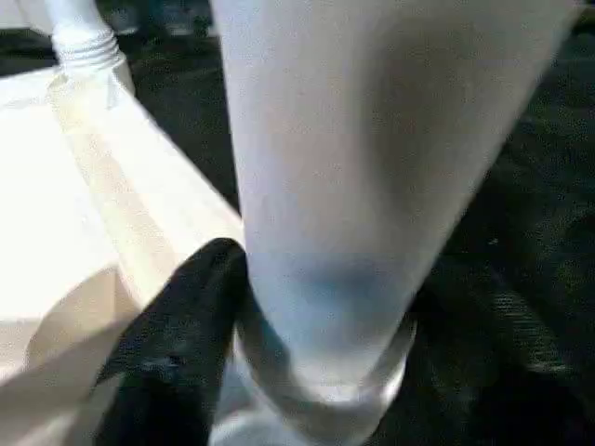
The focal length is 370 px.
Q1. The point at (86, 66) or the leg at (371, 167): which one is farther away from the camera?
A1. The point at (86, 66)

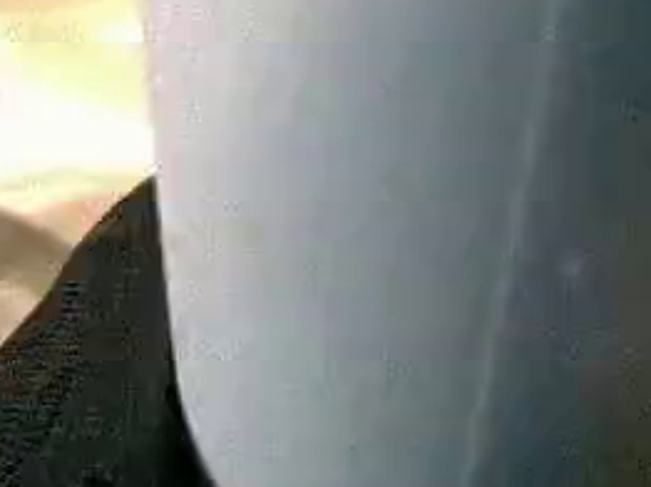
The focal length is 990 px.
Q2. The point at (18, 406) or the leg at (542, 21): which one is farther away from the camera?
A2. The point at (18, 406)

